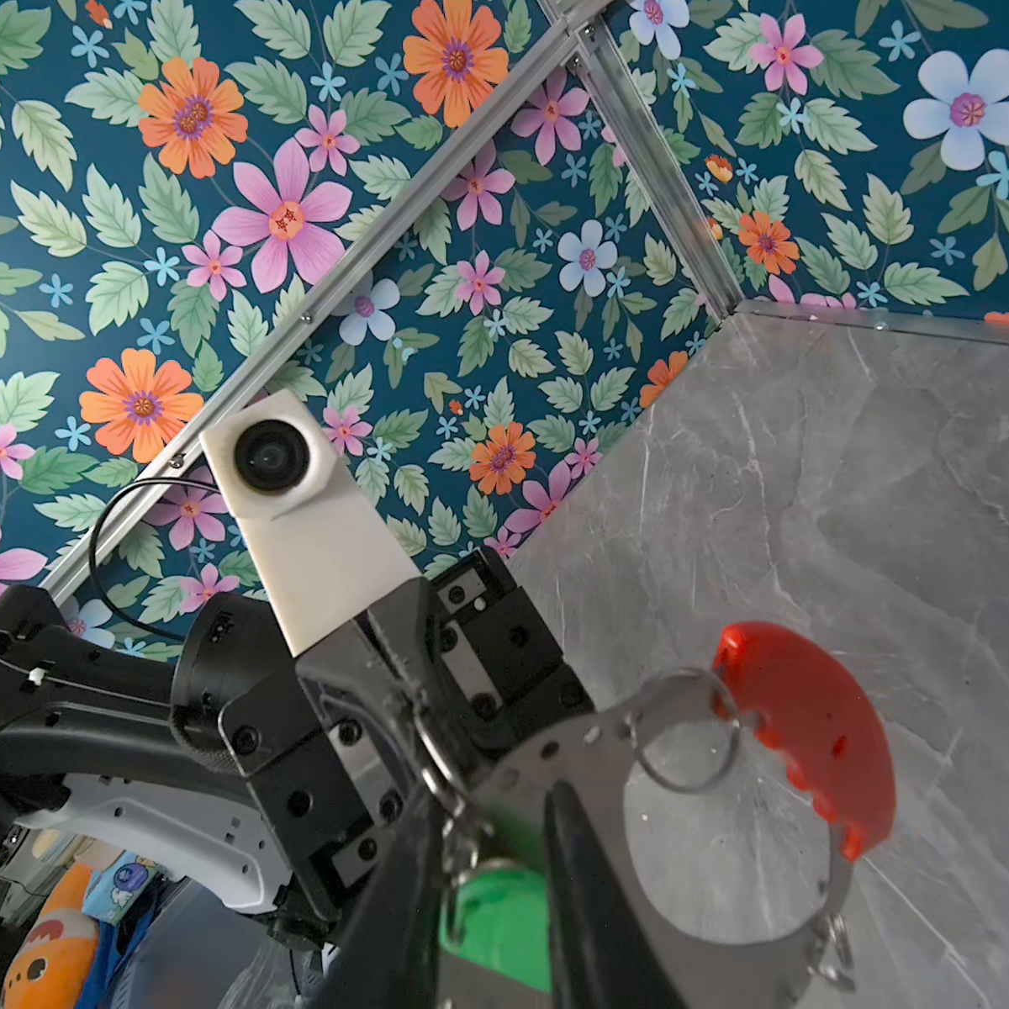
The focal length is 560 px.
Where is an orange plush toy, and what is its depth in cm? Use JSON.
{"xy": [49, 972], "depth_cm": 73.3}
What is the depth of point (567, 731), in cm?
12.4
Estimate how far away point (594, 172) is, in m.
0.724
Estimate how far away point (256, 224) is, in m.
0.623
